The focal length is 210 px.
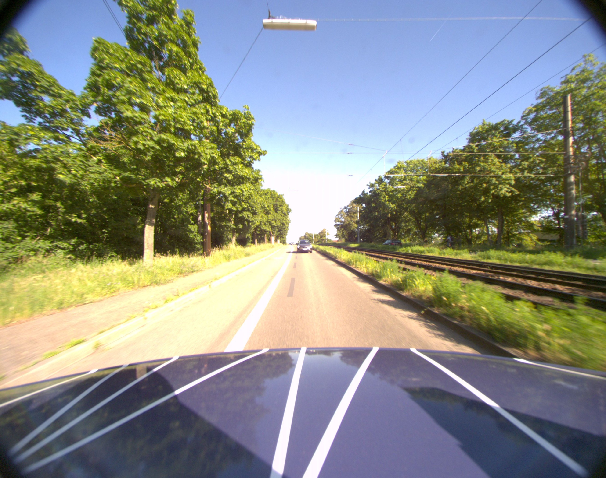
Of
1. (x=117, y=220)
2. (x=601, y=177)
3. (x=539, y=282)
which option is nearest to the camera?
(x=539, y=282)

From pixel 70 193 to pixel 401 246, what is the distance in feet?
84.0

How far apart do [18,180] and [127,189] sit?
5279 millimetres

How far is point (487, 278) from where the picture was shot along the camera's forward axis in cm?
774

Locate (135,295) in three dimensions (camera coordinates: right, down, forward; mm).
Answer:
(-5030, 1629, 6359)

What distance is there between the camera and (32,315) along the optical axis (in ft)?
13.9

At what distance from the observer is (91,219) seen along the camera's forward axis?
1125cm

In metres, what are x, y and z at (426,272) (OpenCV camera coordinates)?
(5.61, 1.42, 9.75)

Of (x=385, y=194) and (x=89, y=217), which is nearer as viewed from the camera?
(x=89, y=217)

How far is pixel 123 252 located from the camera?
12780 mm

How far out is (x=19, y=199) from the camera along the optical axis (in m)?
9.17

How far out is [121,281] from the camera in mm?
6577

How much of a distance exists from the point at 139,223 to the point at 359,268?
43.4 ft

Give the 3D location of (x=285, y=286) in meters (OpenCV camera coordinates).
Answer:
(-0.67, 1.64, 7.74)

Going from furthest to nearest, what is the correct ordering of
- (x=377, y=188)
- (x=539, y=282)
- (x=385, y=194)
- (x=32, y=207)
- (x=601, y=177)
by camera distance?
(x=377, y=188)
(x=385, y=194)
(x=601, y=177)
(x=32, y=207)
(x=539, y=282)

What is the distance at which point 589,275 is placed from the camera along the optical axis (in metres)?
7.62

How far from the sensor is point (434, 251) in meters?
17.4

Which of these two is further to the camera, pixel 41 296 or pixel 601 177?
pixel 601 177

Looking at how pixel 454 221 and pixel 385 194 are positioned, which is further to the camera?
pixel 385 194

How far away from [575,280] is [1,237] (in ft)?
66.2

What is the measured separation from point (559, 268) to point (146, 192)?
1699 cm

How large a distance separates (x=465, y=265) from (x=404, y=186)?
27.7 meters

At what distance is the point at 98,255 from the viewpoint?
11618 mm
